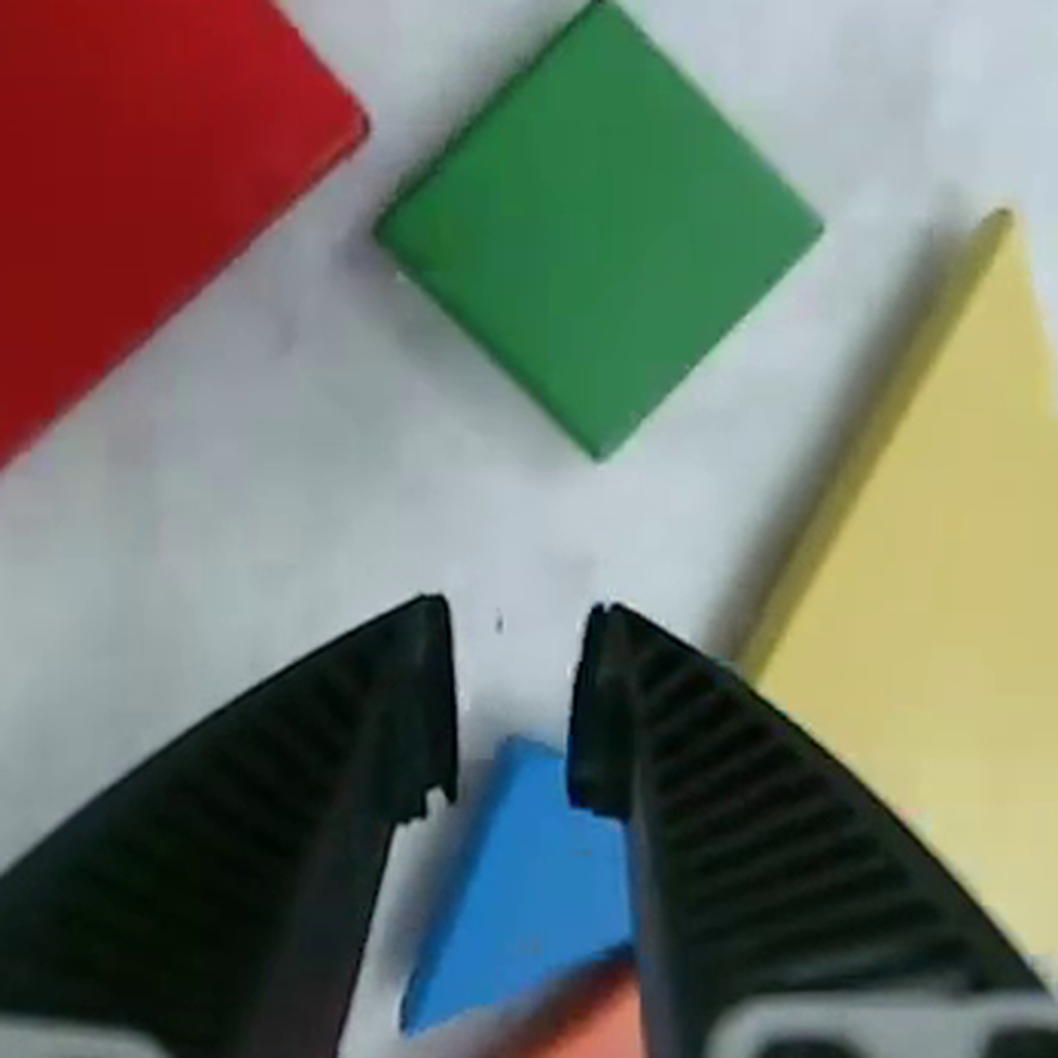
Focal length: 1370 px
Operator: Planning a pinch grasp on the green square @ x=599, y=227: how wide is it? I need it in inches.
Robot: about 1.4 inches
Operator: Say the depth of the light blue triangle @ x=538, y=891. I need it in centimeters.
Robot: about 16.0 centimeters
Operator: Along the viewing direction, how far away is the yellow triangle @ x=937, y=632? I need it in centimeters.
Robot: about 16.0 centimeters
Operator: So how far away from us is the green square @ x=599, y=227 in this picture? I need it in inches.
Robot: about 6.0 inches
